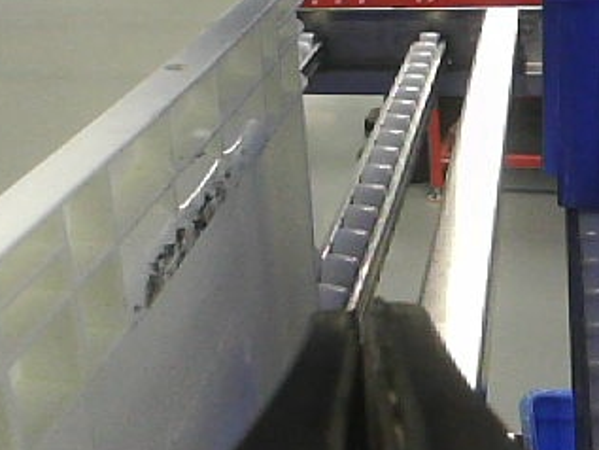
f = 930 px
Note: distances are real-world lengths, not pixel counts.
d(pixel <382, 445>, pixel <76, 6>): 36.0 centimetres
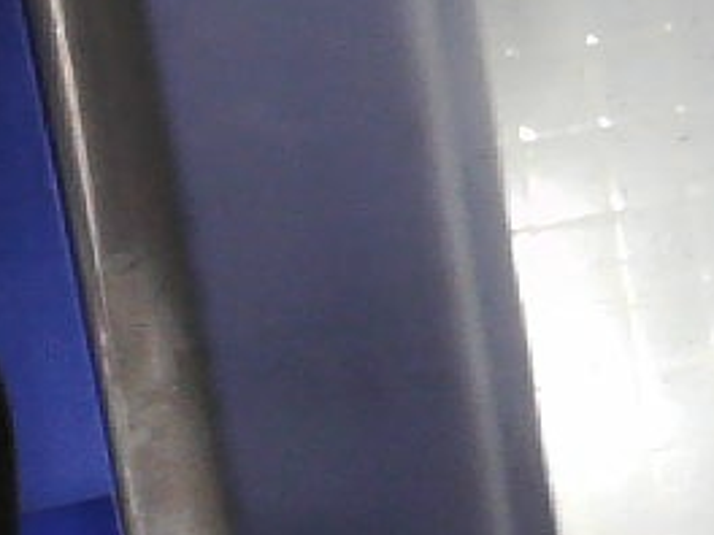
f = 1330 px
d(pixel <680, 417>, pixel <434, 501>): 21.9 centimetres
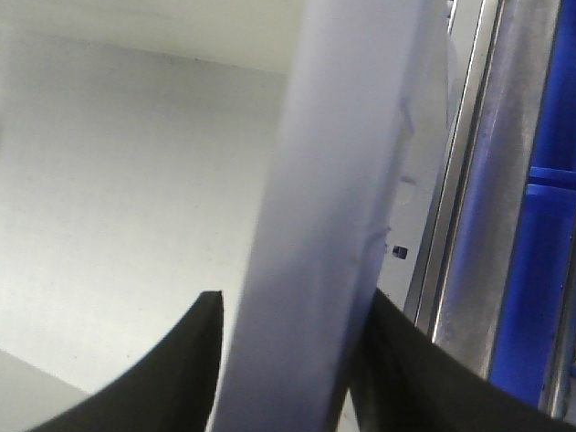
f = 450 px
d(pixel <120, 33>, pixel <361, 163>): 27.3 centimetres
